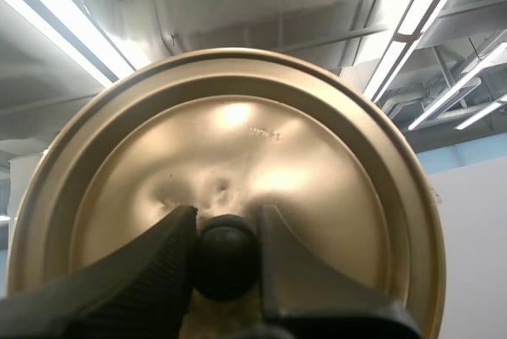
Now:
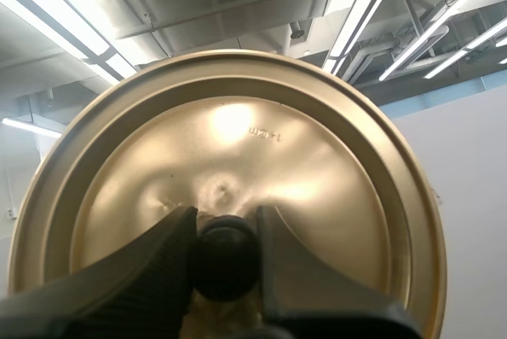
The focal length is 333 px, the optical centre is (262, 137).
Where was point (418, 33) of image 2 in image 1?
[449, 84]
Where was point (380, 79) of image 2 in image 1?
[409, 128]
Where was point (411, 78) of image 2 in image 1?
[442, 129]
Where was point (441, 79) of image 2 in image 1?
[474, 131]
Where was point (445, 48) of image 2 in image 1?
[477, 99]
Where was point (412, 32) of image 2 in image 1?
[443, 83]
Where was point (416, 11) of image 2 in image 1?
[446, 63]
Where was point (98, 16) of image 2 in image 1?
[141, 60]
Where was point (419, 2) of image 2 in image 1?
[450, 54]
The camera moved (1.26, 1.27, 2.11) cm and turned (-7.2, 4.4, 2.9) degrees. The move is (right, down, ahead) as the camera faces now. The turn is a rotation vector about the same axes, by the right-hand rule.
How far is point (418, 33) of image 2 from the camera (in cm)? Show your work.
In image 1: (449, 84)
Lens distortion: small
With the camera's turn undone = (449, 84) rotated by (7.2, -4.4, -2.9) degrees = (418, 34)
Disparity in y = 34 - 33 = 1 px, too small to triangulate
Depth by eye ~ 405.9 cm
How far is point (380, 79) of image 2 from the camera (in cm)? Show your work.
In image 1: (409, 128)
Lens distortion: small
With the camera's turn undone = (409, 128) rotated by (7.2, -4.4, -2.9) degrees = (379, 80)
Disparity in x = 379 - 380 = -1 px, too small to triangulate
Depth by eye ~ 538.9 cm
